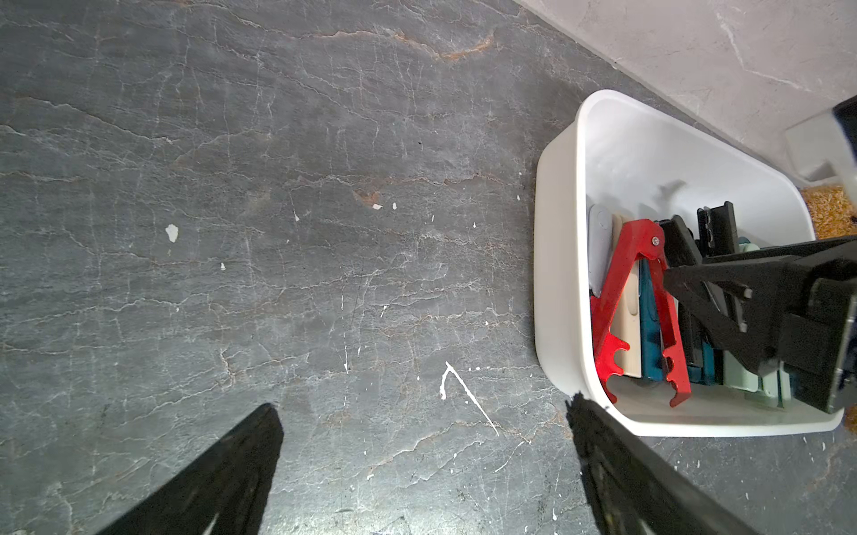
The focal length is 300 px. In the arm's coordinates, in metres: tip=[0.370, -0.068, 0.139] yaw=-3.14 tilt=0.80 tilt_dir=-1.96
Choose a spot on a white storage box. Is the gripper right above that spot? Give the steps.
White storage box: at (629, 160)
Spot straight below the gripper: (362, 379)
Offset right in the picture ≈ 0.267 m
Offset up in the picture ≈ 0.198 m
Picture right, in the arm's axes = (cos(yaw), sin(yaw)) = (cos(-3.14), sin(-3.14)) = (-1.000, -0.002)
Picture up, in the arm's axes = (-sin(yaw), cos(yaw)) = (0.002, -1.000)
Move = offset right × picture right + offset up × picture up = 0.267 × (-1.000, -0.002) + 0.198 × (0.002, -1.000) = (-0.267, -0.199) m
Target = tip + move = (0.370, -0.068) + (-0.267, -0.199) = (0.103, -0.267) m
Distance to move = √((-0.267)² + (-0.199)²) = 0.333 m
Lined up (within 0.02 m)? 0.333 ≥ 0.02, so no
